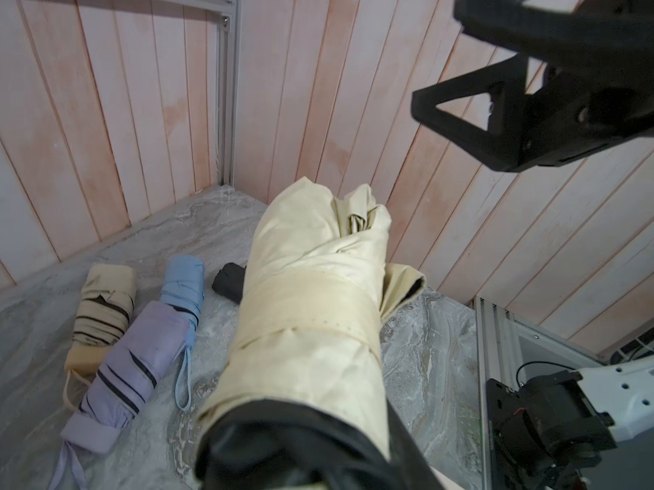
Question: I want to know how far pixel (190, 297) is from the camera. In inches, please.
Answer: Pixel (190, 297) sits about 16.3in away.

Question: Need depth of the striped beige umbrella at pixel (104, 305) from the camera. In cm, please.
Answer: It's 36.8cm away.

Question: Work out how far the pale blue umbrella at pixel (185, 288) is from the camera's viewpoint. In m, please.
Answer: The camera is 0.419m from the pale blue umbrella at pixel (185, 288).

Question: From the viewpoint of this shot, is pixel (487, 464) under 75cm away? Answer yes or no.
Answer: yes

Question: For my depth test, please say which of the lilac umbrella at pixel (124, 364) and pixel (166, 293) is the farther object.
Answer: pixel (166, 293)

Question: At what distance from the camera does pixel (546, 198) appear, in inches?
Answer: It's roughly 20.9in from the lens.

